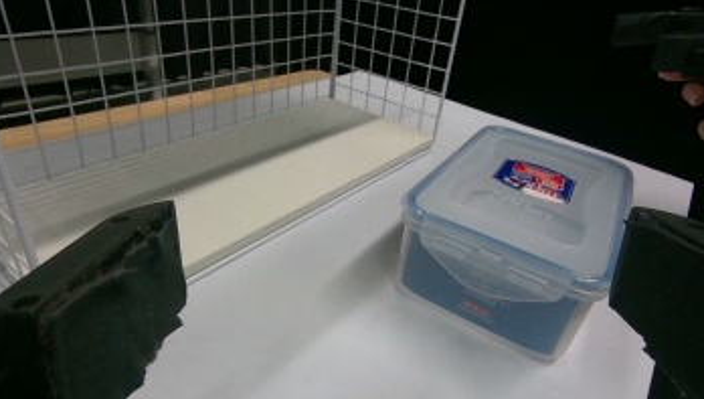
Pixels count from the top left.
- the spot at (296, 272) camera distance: 30.0 cm
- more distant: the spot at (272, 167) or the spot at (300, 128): the spot at (300, 128)
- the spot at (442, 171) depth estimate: 30.0 cm
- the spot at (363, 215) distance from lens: 37.1 cm
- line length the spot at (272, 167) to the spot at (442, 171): 16.3 cm
